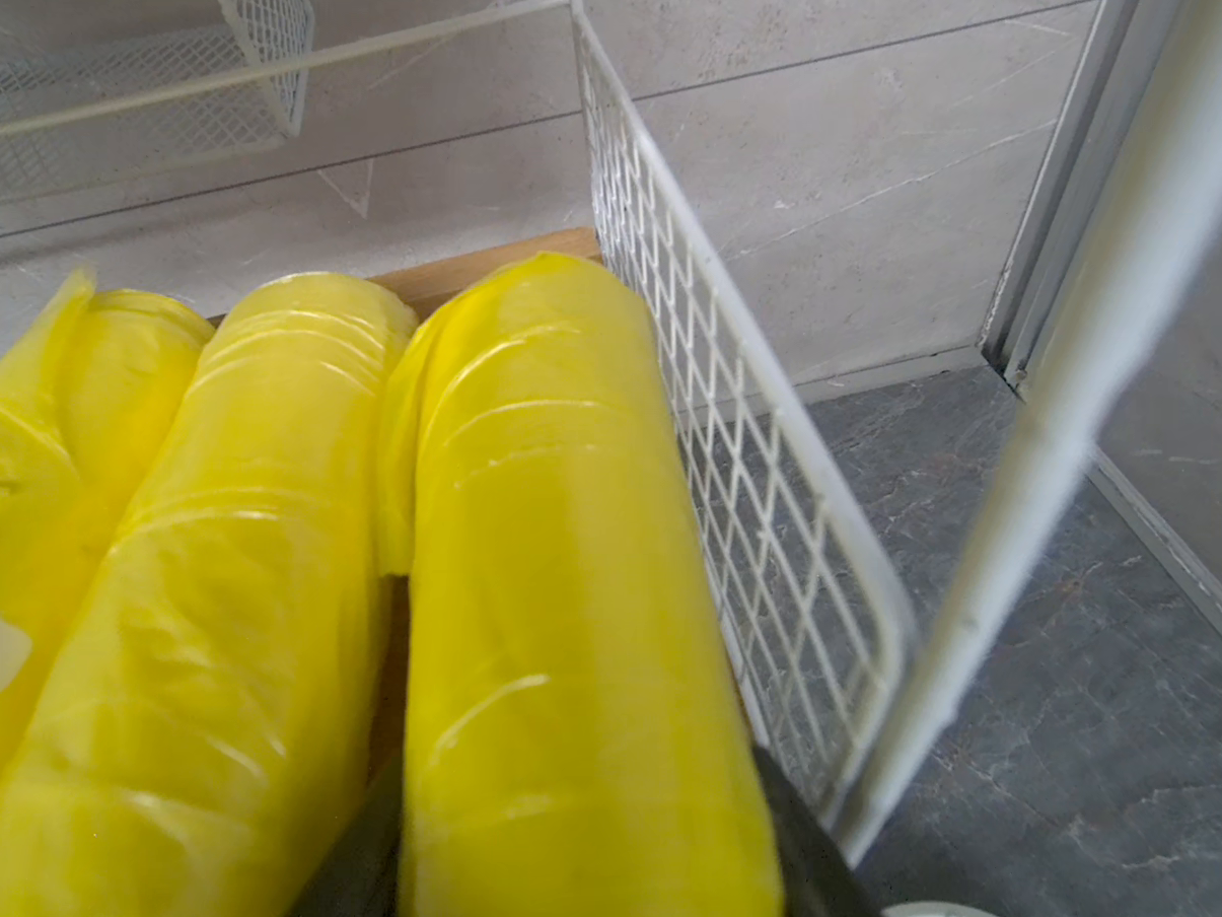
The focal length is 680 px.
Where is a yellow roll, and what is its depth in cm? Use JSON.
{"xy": [176, 799], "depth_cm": 8.4}
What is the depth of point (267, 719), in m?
0.095
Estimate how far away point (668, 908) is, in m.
0.062
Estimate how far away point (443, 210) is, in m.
0.393
